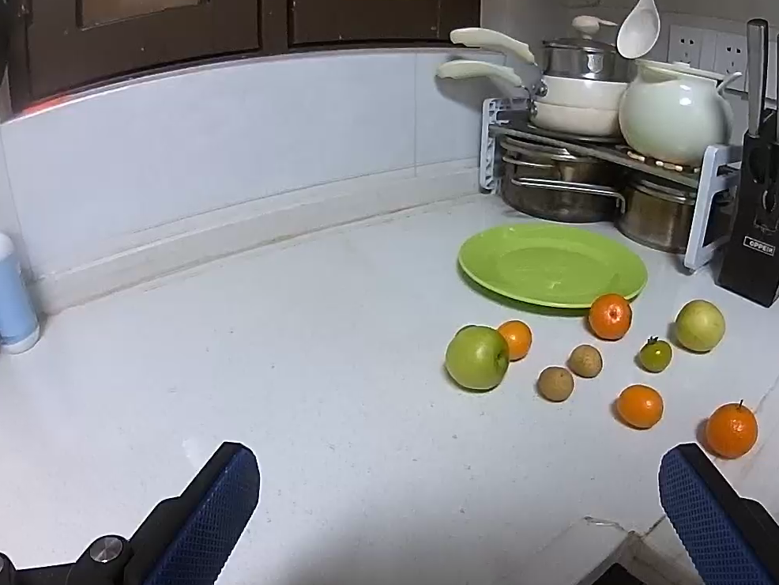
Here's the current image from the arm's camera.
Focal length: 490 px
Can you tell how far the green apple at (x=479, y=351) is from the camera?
Roughly 37 cm.
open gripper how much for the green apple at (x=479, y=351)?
Just about 5 cm.
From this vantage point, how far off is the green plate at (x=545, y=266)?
Depth: 58 cm.
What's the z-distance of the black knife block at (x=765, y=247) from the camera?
Approximately 50 cm.
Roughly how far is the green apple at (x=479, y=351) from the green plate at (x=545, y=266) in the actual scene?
Best guess: 25 cm.
